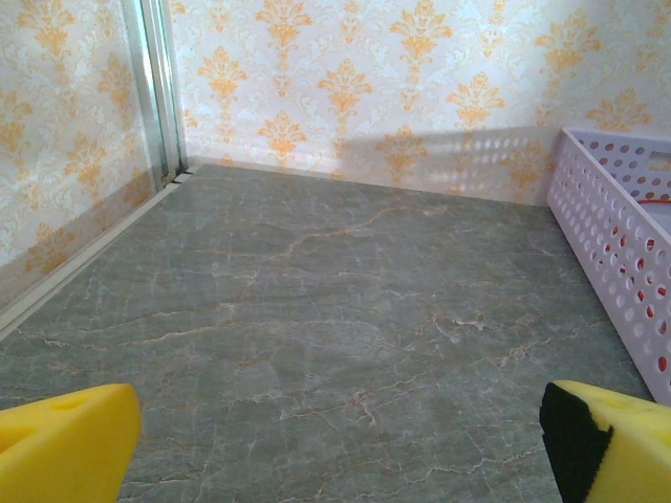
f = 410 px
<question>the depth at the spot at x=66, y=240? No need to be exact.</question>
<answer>394 millimetres</answer>
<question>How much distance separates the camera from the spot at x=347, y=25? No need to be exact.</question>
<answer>421 millimetres</answer>
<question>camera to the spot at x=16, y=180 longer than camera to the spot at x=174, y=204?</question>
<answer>no</answer>
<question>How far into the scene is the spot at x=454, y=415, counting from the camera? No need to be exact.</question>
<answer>225 millimetres</answer>
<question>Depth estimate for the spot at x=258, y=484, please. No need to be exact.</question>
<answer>188 millimetres</answer>
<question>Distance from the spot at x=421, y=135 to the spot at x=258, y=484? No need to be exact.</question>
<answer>390 millimetres</answer>
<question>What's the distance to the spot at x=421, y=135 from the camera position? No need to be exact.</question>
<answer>464 millimetres</answer>
